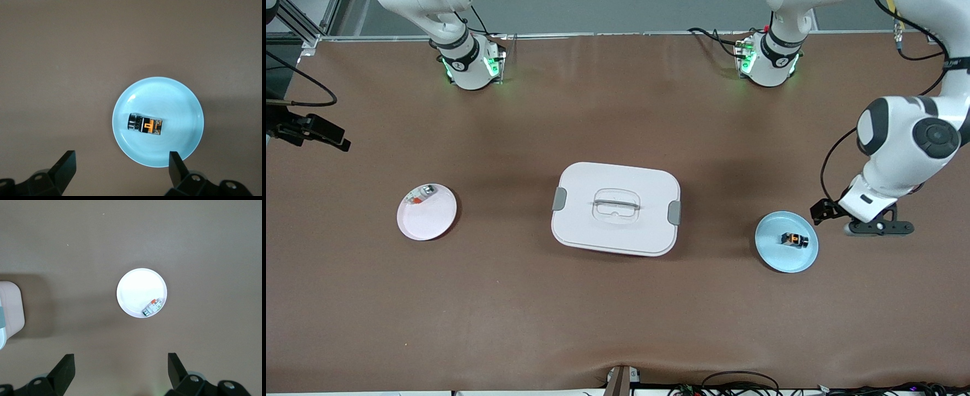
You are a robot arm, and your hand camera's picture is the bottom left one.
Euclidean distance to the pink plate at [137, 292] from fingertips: 44 cm
